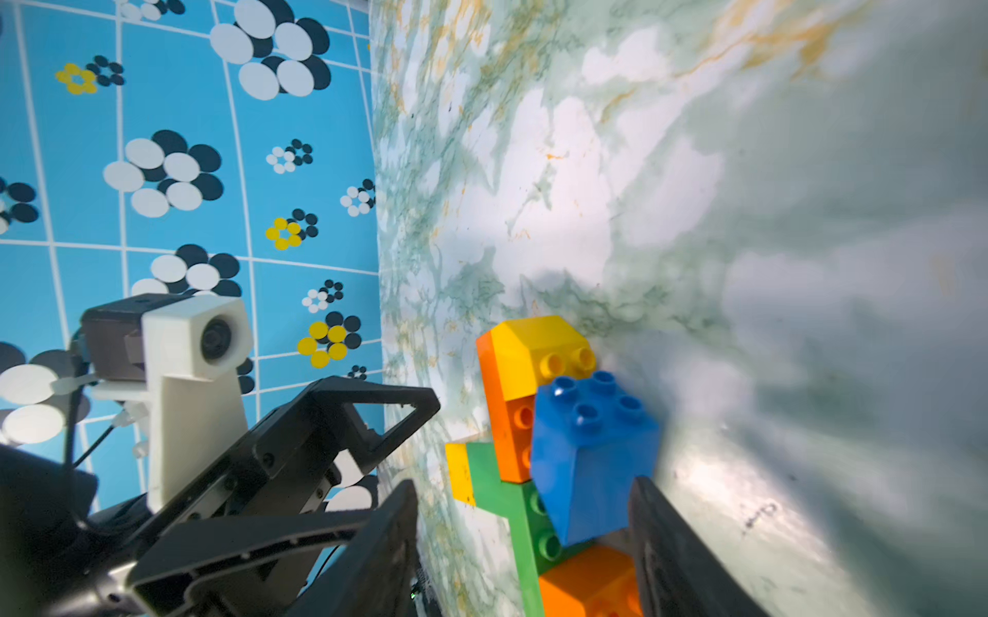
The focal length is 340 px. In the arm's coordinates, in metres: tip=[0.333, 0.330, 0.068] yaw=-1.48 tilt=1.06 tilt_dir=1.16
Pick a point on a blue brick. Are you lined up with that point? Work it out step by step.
Blue brick: at (595, 433)
Going straight down, the gripper lands at: (565, 479)
Offset right in the picture ≈ 0.005 m
Offset up in the picture ≈ 0.014 m
Picture right, in the arm's axes = (cos(yaw), sin(yaw)) = (cos(-1.48), sin(-1.48)) = (0.091, -0.996)
Picture up, in the arm's axes = (-sin(yaw), cos(yaw)) = (0.996, 0.091)
Move = offset right × picture right + offset up × picture up = 0.005 × (0.091, -0.996) + 0.014 × (0.996, 0.091) = (0.014, -0.004) m
Goal = tip + move = (0.333, 0.330) + (0.014, -0.004) = (0.347, 0.326) m
Length of the move = √(0.014² + (-0.004)²) = 0.015 m
Lined up (within 0.02 m)? 0.015 < 0.02, so yes
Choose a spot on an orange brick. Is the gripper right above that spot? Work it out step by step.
Orange brick: at (512, 416)
Going straight down, the gripper lands at: (565, 479)
Offset right in the picture ≈ -0.043 m
Offset up in the picture ≈ 0.004 m
Picture right, in the arm's axes = (cos(yaw), sin(yaw)) = (cos(-1.48), sin(-1.48)) = (0.091, -0.996)
Picture up, in the arm's axes = (-sin(yaw), cos(yaw)) = (0.996, 0.091)
Move = offset right × picture right + offset up × picture up = -0.043 × (0.091, -0.996) + 0.004 × (0.996, 0.091) = (0.000, 0.043) m
Goal = tip + move = (0.333, 0.330) + (0.000, 0.043) = (0.333, 0.373) m
Length of the move = √(0.000² + 0.043²) = 0.043 m
Lined up (within 0.02 m)? 0.043 ≥ 0.02, so no
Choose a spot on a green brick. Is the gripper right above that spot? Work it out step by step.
Green brick: at (509, 500)
Going straight down, the gripper lands at: (565, 479)
Offset right in the picture ≈ -0.044 m
Offset up in the picture ≈ -0.030 m
Picture right, in the arm's axes = (cos(yaw), sin(yaw)) = (cos(-1.48), sin(-1.48)) = (0.091, -0.996)
Picture up, in the arm's axes = (-sin(yaw), cos(yaw)) = (0.996, 0.091)
Move = offset right × picture right + offset up × picture up = -0.044 × (0.091, -0.996) + (-0.030) × (0.996, 0.091) = (-0.034, 0.041) m
Goal = tip + move = (0.333, 0.330) + (-0.034, 0.041) = (0.299, 0.371) m
Length of the move = √((-0.034)² + 0.041²) = 0.053 m
Lined up (within 0.02 m)? 0.053 ≥ 0.02, so no
